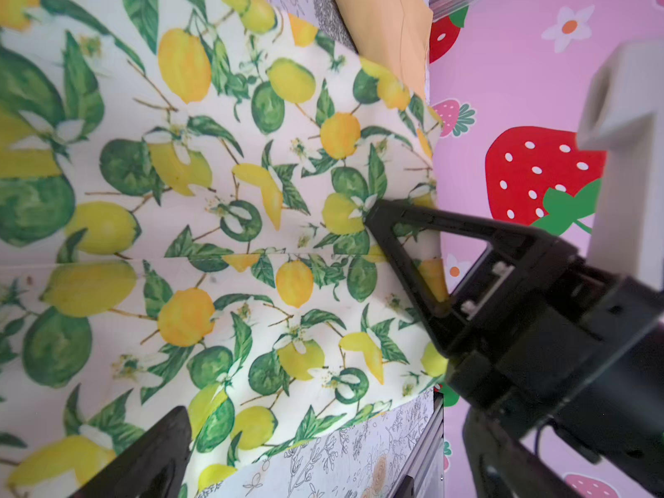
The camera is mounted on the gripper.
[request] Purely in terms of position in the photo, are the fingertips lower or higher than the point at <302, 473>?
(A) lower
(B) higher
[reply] (B) higher
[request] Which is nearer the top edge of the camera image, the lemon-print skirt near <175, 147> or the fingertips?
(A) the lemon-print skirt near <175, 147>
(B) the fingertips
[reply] (A) the lemon-print skirt near <175, 147>
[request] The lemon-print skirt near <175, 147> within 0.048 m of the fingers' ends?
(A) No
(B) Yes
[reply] (A) No
